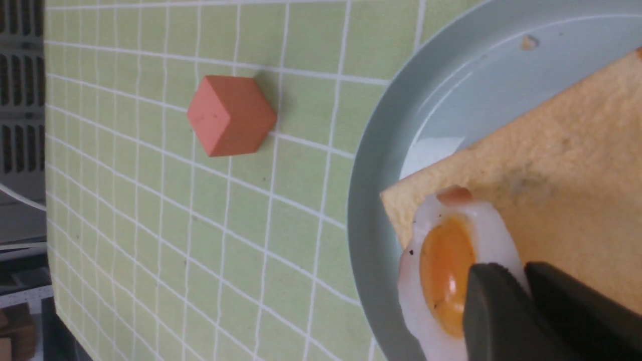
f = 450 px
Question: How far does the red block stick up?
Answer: Approx. 36 millimeters

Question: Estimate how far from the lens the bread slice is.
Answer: Approx. 153 millimeters

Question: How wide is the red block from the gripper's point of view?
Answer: Approx. 59 millimeters

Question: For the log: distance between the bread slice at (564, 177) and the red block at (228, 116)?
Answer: Approx. 181 millimeters

